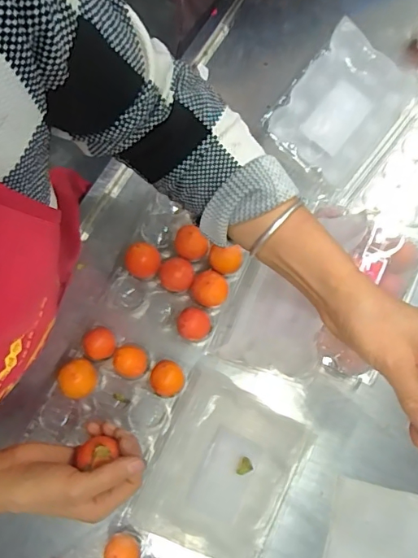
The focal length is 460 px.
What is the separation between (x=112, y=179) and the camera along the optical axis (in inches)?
24.47

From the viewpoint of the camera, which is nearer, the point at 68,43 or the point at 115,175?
the point at 68,43

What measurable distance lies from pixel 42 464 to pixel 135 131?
0.298 metres

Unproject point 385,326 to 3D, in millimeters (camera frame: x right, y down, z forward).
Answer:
(131, 36, 352)

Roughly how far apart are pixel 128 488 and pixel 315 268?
0.267 m

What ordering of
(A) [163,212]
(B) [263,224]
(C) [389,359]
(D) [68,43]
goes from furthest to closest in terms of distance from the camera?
1. (A) [163,212]
2. (B) [263,224]
3. (C) [389,359]
4. (D) [68,43]

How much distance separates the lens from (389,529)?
1.795ft

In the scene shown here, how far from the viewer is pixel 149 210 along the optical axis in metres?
0.597

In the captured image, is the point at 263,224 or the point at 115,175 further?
the point at 115,175

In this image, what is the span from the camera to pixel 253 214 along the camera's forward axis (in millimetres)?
378

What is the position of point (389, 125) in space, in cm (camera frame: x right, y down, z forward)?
(25.2, -21.5, 66.9)

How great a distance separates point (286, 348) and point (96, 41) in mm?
331

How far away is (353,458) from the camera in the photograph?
0.575m

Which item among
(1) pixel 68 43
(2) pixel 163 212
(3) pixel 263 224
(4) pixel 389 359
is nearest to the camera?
(1) pixel 68 43

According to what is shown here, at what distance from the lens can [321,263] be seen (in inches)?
14.65

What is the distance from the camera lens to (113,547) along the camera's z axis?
19.54 inches

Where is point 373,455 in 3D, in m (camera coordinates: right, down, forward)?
(0.200, 0.216, 0.575)

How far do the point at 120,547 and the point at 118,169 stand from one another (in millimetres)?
456

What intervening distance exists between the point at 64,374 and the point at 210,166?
0.300 metres

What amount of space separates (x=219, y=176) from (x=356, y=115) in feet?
1.248

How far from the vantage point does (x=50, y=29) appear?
232mm

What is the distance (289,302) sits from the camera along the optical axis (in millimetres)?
534

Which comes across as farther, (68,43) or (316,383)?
(316,383)
